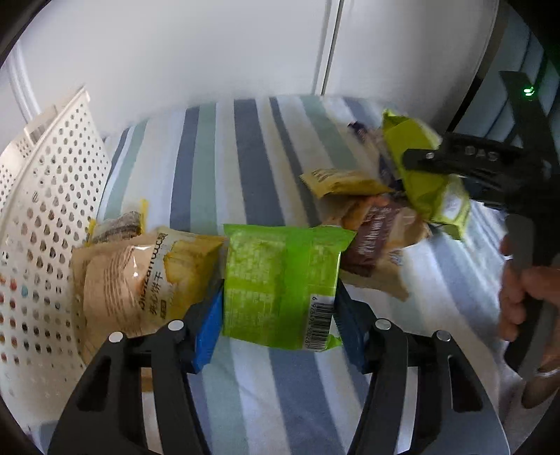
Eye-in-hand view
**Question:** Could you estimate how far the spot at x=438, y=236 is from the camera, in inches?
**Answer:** 6.3 inches or so.

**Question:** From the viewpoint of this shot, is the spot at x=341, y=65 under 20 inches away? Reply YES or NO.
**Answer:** YES

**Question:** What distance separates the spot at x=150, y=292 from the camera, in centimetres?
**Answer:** 10.7 centimetres from the camera.

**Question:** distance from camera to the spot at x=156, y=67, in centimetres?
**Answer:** It's about 17.2 centimetres away.

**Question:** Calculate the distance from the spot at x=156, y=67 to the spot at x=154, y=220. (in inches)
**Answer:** It's about 7.7 inches.

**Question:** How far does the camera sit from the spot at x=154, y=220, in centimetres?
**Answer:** 15.1 centimetres from the camera.

